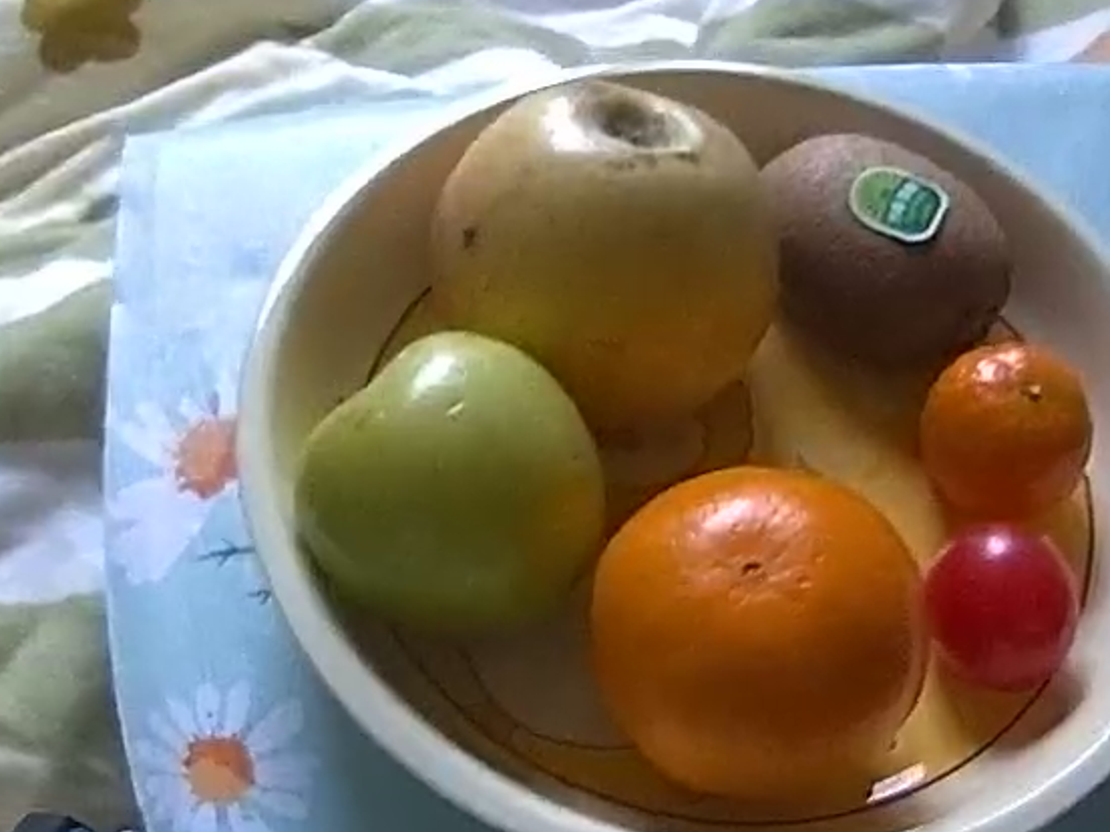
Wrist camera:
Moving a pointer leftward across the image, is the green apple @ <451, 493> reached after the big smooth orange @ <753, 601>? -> yes
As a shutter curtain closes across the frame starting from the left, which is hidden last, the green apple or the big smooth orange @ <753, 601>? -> the big smooth orange
